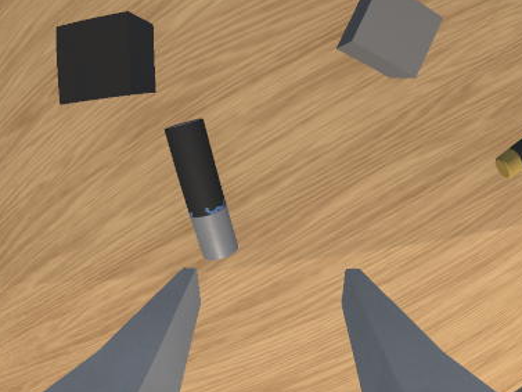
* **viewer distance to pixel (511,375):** 22.1 cm
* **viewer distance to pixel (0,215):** 17.6 cm
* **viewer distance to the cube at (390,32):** 11.9 cm
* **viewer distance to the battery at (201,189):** 15.2 cm
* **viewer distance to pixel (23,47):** 14.6 cm
